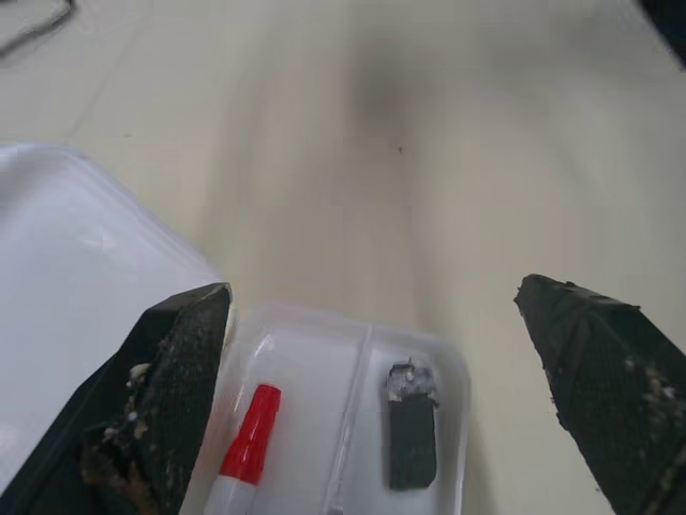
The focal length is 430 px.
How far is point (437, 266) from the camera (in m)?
0.197
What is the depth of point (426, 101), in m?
0.267
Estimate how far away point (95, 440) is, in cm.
5.5
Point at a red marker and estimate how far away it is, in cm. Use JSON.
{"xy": [232, 494], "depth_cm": 14.6}
